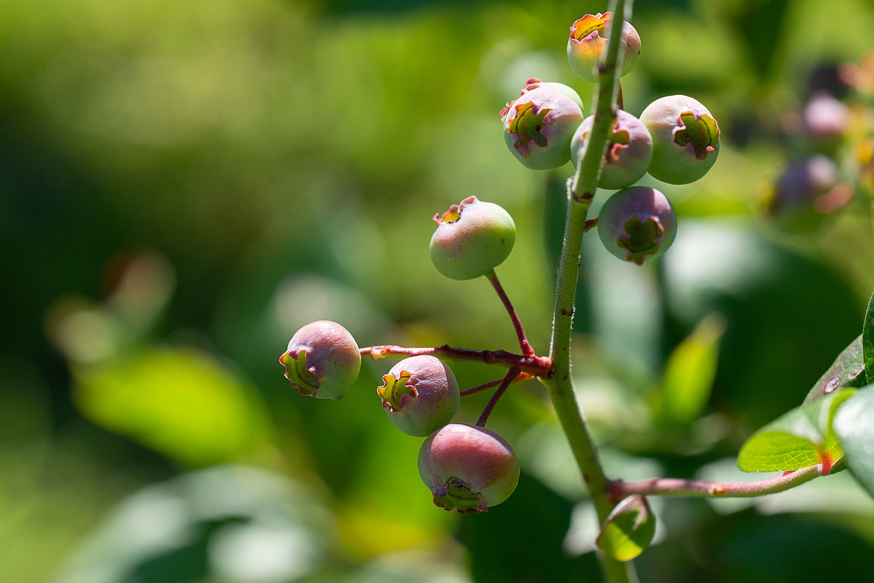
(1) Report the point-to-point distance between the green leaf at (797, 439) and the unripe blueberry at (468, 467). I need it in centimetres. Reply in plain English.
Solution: That's roughly 3.2 centimetres.
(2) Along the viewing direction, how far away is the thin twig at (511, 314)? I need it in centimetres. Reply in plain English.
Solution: 12.8 centimetres or so.
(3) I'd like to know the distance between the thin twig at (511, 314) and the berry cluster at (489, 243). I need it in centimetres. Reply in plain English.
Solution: It's about 0.8 centimetres.
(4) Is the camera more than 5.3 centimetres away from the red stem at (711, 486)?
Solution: yes
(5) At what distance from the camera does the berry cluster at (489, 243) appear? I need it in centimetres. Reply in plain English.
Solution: 12.8 centimetres, roughly.
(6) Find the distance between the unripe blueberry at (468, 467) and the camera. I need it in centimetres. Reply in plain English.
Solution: The unripe blueberry at (468, 467) sits about 11.7 centimetres away.
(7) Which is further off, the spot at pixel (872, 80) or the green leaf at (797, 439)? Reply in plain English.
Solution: The spot at pixel (872, 80) is the more distant one.
